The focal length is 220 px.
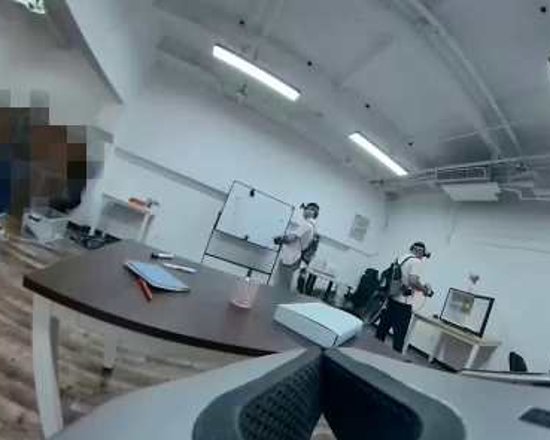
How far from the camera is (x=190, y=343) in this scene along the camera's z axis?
0.464 meters

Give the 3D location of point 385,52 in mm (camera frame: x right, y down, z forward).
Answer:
(1210, -2038, 2158)

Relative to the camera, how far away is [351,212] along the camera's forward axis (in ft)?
15.456

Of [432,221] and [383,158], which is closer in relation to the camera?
[383,158]

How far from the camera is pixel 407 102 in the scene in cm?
263.6

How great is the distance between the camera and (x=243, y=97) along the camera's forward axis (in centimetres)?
344.0

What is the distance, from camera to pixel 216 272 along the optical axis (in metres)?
1.189

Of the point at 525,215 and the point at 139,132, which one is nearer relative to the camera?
the point at 525,215

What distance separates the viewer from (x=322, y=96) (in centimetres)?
320.7

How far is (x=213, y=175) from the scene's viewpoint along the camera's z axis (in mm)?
3944

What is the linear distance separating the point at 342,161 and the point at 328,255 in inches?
80.83

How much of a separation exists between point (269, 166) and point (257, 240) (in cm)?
139.4

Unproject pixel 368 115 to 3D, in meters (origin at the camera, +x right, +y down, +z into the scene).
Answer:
(1.461, -1.735, 3.292)

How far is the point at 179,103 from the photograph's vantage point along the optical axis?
12.192ft

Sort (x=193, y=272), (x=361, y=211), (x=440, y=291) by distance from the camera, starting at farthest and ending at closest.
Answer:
(x=361, y=211), (x=440, y=291), (x=193, y=272)

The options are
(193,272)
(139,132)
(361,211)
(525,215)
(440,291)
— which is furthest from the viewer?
(361,211)

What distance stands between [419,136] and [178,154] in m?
4.010

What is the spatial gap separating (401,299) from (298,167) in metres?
3.045

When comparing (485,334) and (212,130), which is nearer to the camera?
(485,334)

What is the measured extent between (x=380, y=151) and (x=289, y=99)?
178.1 cm

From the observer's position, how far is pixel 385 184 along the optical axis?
435.2 cm

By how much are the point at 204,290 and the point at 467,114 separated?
3.332m

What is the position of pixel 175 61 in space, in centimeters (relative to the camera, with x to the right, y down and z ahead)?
(-176.5, -265.1, 339.3)
